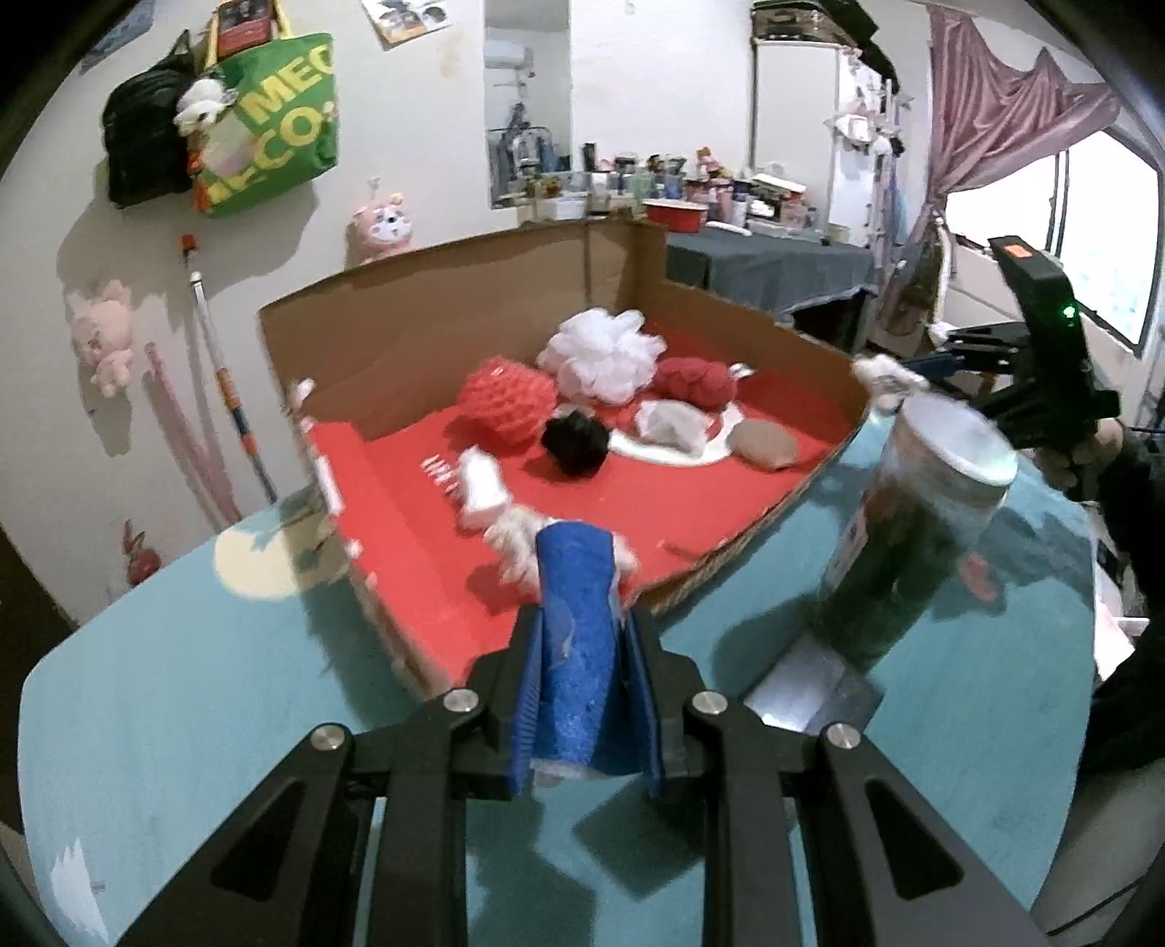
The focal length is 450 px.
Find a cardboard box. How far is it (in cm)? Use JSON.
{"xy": [390, 336], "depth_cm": 28.8}
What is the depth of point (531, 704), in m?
0.086
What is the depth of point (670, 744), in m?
0.068
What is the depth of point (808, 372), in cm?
32.1
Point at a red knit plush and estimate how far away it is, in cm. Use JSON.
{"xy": [503, 395], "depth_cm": 28.8}
